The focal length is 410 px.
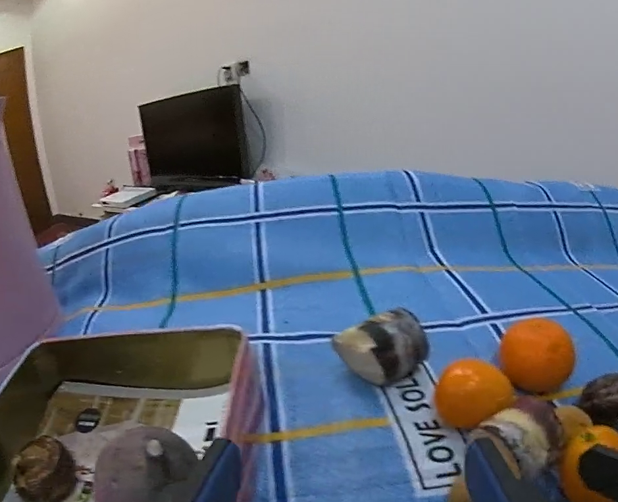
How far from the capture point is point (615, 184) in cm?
102.3

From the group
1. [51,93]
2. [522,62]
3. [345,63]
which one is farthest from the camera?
[51,93]

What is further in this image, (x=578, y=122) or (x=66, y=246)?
(x=578, y=122)

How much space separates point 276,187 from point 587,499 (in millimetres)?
365

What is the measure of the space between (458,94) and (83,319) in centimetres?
132.9

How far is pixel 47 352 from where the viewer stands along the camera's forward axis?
213 mm

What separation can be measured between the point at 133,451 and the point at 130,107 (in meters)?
2.69

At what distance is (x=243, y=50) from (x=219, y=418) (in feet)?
6.10

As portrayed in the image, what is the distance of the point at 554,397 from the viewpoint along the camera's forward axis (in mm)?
189

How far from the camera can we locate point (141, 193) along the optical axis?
2.10 metres

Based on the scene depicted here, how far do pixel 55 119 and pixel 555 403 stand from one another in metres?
4.09

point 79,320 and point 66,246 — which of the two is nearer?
point 79,320

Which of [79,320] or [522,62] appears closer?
[79,320]

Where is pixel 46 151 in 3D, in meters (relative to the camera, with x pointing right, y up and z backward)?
(-2.684, 1.176, -3.434)

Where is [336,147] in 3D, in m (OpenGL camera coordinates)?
(0.105, 0.431, -1.628)

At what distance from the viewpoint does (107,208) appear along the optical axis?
6.972 ft

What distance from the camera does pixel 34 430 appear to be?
19.2 centimetres

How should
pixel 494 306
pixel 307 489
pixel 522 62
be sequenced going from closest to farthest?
pixel 307 489
pixel 494 306
pixel 522 62

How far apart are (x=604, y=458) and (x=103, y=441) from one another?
0.24 m

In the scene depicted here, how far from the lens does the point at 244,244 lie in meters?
0.36

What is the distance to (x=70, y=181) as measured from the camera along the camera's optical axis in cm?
324.9

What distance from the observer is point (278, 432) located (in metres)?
0.19

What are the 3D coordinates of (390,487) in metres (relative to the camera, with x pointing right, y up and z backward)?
(0.035, -0.103, -0.153)
